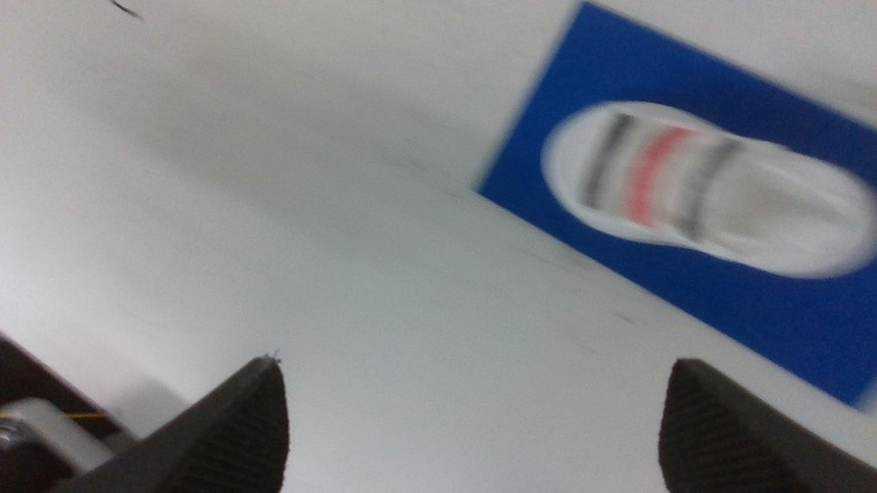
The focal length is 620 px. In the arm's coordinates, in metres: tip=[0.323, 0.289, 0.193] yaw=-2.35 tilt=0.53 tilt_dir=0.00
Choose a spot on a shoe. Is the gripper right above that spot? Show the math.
Shoe: at (706, 188)
Where the gripper would land: (601, 325)
Gap right in the image: about 0.043 m
Gap up in the image: about 0.057 m
Image right, in the arm's axes = (cos(yaw), sin(yaw)) = (cos(-2.35), sin(-2.35)) = (-0.703, -0.711)
Image up, in the arm's axes = (-sin(yaw), cos(yaw)) = (0.711, -0.703)
Move = gap right * image right + gap up * image up = 0.043 * (-0.703, -0.711) + 0.057 * (0.711, -0.703) = (0.010, -0.071) m
Target = tip + move = (0.323, 0.289) + (0.010, -0.071) = (0.333, 0.218) m
Distance to move = sqrt(0.010^2 + (-0.071)^2) = 0.072 m
Lined up (within 0.02 m)? 0.072 >= 0.02, so no
